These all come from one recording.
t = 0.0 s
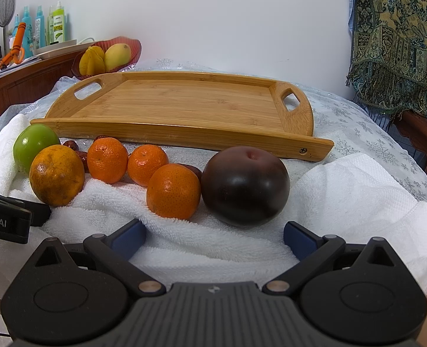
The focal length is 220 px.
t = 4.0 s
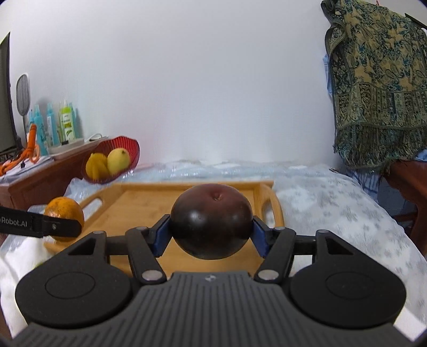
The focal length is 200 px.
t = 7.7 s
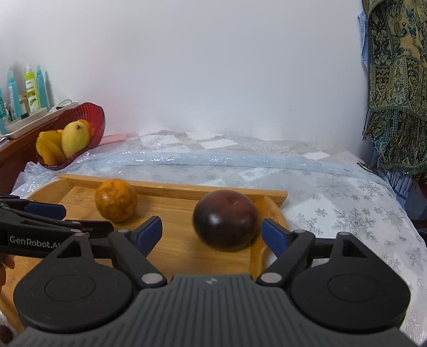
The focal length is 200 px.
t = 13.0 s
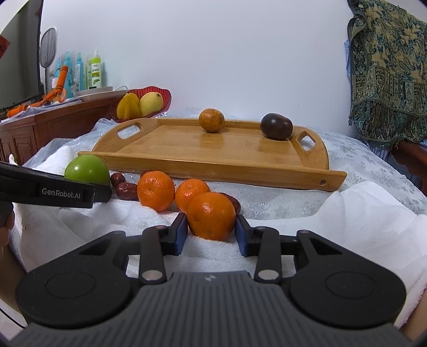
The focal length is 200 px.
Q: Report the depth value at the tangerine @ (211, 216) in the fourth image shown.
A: 128 mm
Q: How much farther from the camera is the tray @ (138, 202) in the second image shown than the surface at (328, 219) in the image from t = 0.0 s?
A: 243 mm
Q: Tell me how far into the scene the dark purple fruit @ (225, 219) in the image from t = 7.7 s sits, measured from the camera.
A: 177 mm
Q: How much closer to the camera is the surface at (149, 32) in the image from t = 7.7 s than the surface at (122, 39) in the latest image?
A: 275 mm
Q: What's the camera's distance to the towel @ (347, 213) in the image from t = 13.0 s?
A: 164 mm
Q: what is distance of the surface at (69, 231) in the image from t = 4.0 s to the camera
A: 144 mm
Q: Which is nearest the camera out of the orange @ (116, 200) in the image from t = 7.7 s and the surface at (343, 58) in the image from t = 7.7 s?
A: the orange @ (116, 200) in the image from t = 7.7 s
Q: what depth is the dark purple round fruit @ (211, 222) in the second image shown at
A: 114 mm
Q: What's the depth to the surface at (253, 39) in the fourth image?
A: 639 mm
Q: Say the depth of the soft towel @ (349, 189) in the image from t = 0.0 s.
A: 175 mm
